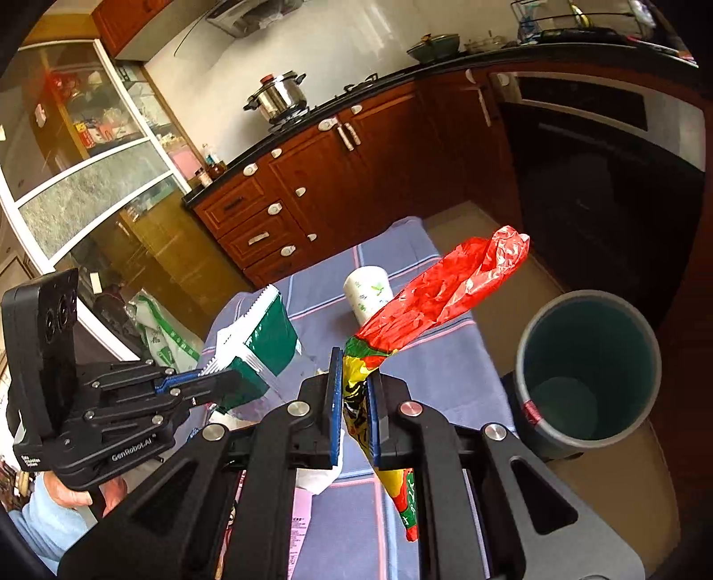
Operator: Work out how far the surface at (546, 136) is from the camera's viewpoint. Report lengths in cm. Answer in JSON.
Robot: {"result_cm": 43.5}
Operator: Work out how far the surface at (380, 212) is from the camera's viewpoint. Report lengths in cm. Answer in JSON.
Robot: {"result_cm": 127.5}
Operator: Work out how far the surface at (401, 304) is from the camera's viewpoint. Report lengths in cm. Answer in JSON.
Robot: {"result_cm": 10.6}
